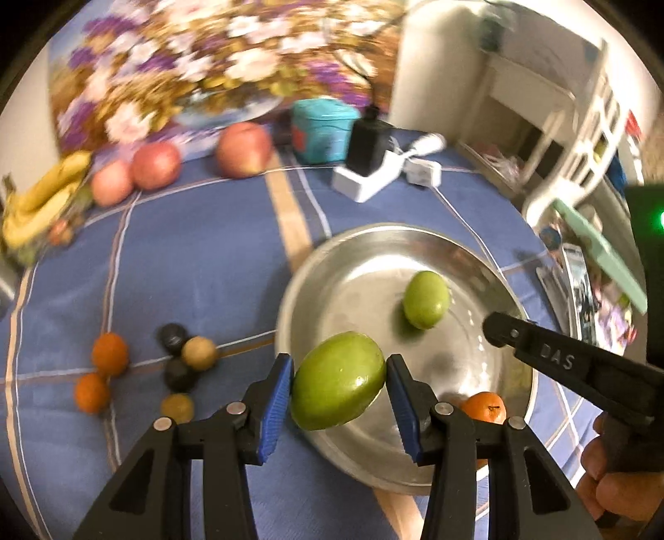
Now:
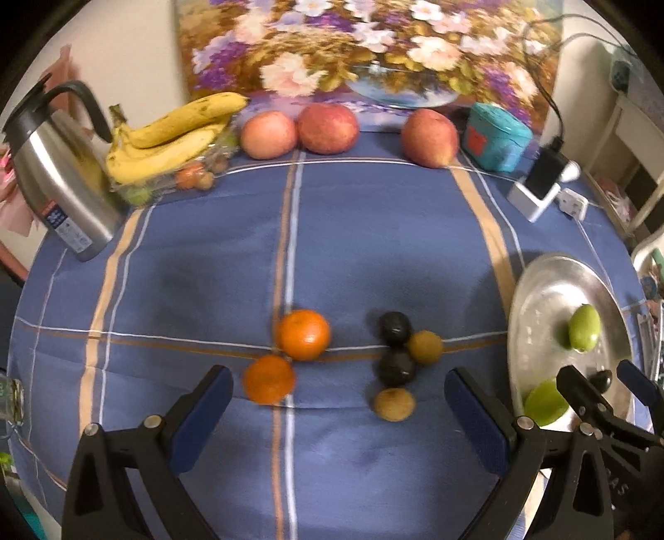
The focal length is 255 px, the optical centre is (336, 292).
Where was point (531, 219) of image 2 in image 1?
[359, 199]
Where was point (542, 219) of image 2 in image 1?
[378, 196]
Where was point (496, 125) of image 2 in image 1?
[310, 116]
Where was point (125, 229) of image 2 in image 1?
[21, 287]
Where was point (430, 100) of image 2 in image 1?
[251, 112]
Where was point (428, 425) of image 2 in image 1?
hidden
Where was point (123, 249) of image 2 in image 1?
[20, 306]
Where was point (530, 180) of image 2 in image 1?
[350, 159]
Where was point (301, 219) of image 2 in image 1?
[123, 256]
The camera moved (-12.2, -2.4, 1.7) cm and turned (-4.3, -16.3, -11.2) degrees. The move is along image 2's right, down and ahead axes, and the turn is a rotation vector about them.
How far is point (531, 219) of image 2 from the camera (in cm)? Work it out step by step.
Same point in image 1: (359, 199)
Lens distortion: too large to triangulate
Depth by eye ~ 25.1 cm
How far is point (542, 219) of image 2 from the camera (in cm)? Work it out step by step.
Same point in image 1: (378, 196)
Lens distortion: too large to triangulate
Depth by eye ~ 25.6 cm
